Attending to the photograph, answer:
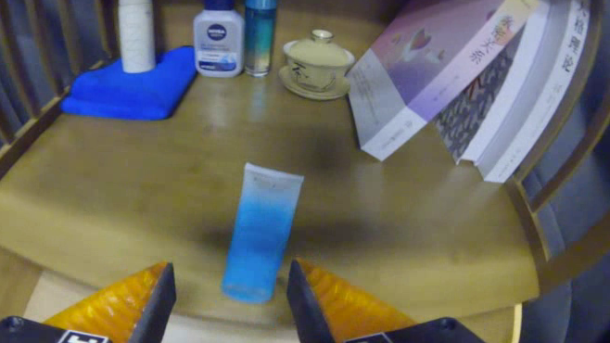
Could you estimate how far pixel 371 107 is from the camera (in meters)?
0.286

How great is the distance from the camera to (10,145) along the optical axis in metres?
0.179

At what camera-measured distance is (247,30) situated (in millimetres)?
314

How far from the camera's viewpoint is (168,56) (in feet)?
1.136

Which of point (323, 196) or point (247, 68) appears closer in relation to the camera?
point (323, 196)

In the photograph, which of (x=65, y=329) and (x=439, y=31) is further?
(x=439, y=31)

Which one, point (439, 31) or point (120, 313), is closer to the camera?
point (120, 313)

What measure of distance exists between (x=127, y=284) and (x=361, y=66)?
0.353m

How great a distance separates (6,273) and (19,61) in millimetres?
243

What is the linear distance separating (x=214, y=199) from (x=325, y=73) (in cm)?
19.5

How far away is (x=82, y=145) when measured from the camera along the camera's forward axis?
225 mm

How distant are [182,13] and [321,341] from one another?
1.339 ft

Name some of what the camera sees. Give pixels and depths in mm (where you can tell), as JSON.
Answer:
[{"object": "countertop", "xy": [101, 192], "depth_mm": 195}, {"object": "pump bottle", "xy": [136, 14], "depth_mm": 264}, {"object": "tube", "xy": [261, 230]}, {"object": "lidded cup", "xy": [318, 63], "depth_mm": 296}]

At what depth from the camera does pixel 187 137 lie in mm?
262

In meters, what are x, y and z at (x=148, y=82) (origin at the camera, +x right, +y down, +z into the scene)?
(-0.171, -0.113, 0.285)

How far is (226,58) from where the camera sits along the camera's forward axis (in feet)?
1.076

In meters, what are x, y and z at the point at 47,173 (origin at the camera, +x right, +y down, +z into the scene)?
(-0.224, 0.008, 0.191)

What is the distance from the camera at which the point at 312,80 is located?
0.315m
